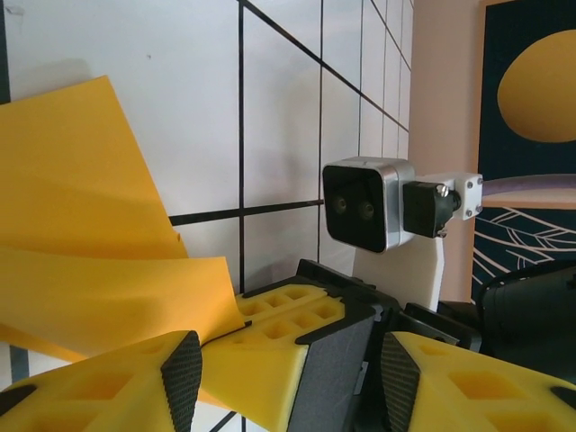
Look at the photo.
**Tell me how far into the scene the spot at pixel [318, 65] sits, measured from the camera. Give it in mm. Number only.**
249

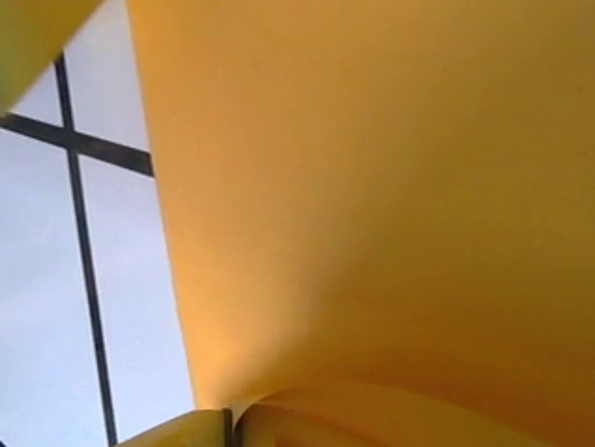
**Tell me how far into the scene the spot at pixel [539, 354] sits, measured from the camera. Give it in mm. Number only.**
78

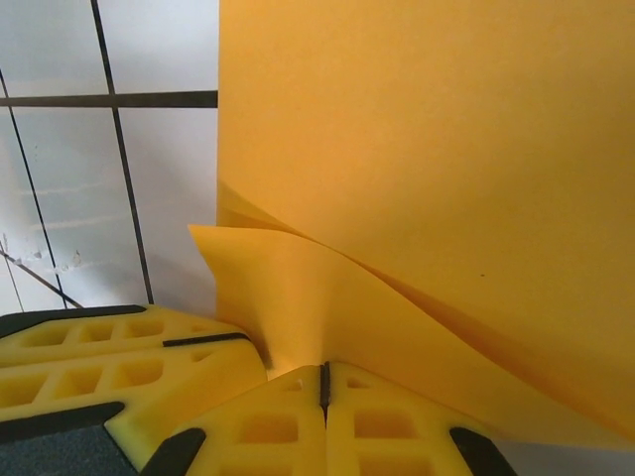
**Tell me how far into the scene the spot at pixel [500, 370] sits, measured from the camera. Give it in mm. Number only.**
66

